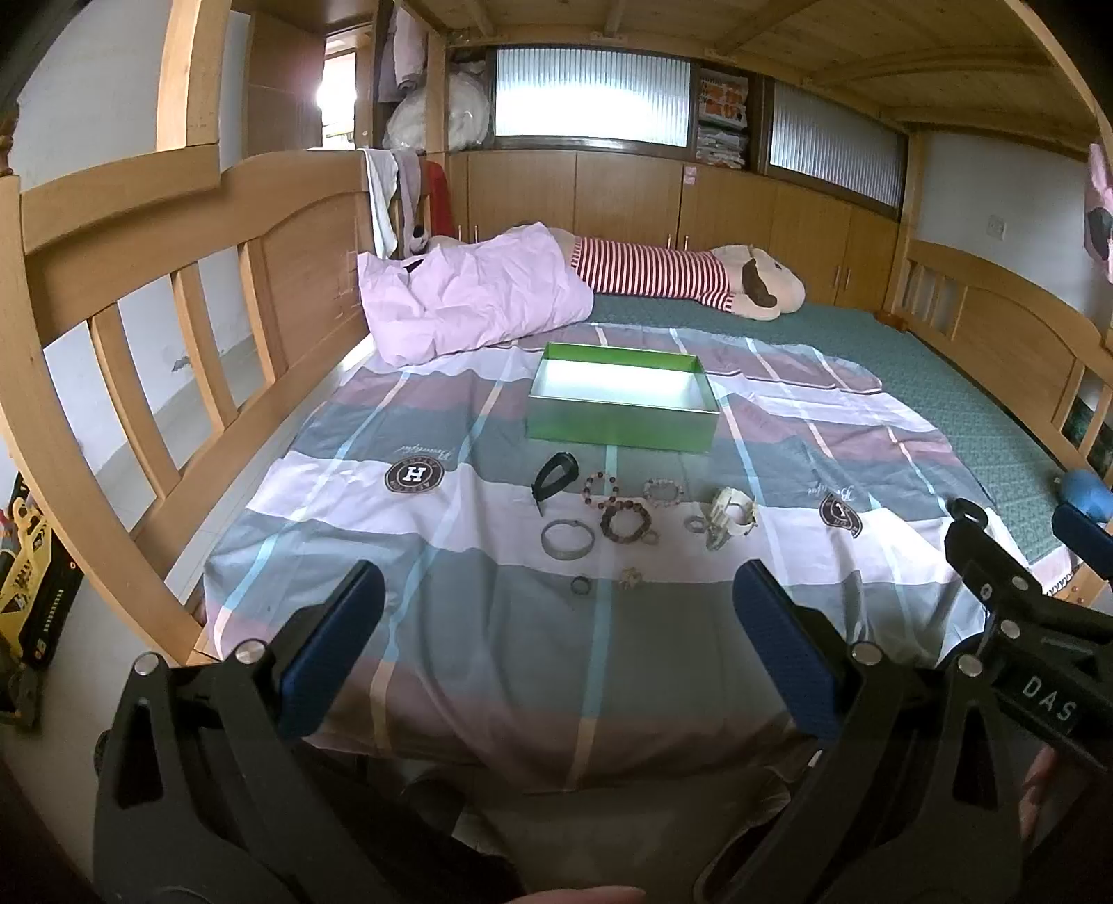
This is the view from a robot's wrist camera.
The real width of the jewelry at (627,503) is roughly 5.7 centimetres.
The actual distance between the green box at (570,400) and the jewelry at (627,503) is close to 16.6 centimetres.
